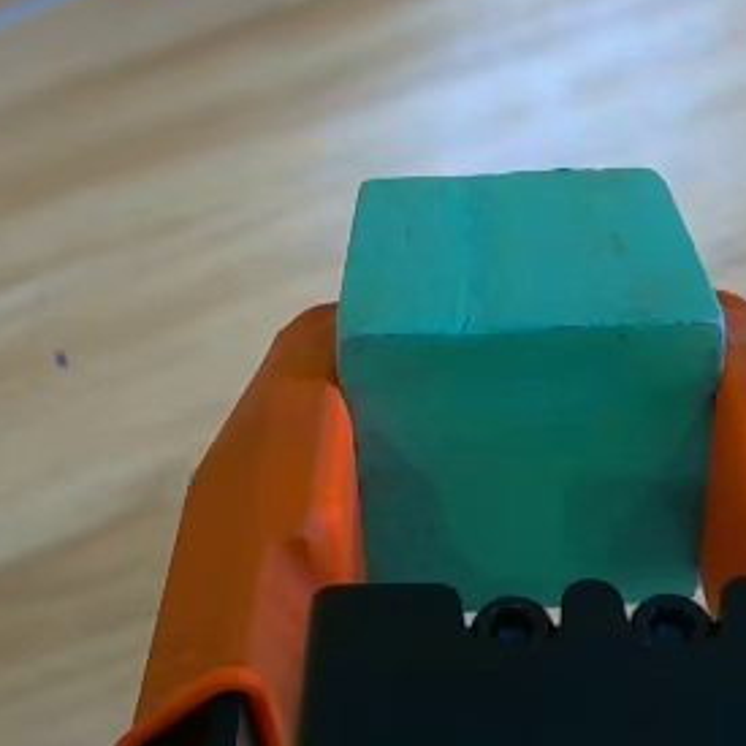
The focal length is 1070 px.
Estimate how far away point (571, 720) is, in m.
0.070
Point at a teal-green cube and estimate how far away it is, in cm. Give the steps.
Pixel: (530, 329)
Opposite edges: (346, 397), (718, 379)
Span in pixels = √((718 − 346)² + (397 − 379)²) = 372 px
True span ≈ 4.2 cm
Depth = focal length × true span ÷ span in pixels = 1070 × 4.2 ÷ 372 = 12.1 cm
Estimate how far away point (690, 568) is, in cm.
13.4
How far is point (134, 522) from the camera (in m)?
0.319
